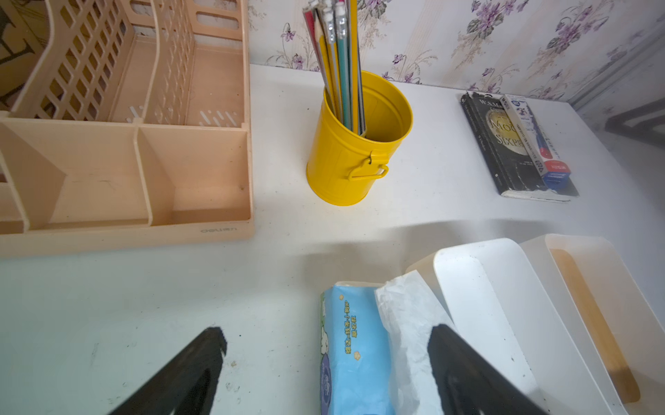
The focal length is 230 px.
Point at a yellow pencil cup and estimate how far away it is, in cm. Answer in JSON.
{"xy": [349, 159], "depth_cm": 22.7}
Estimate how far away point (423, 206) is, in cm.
33.3
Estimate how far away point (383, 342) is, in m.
0.188
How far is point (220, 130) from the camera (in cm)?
19.6
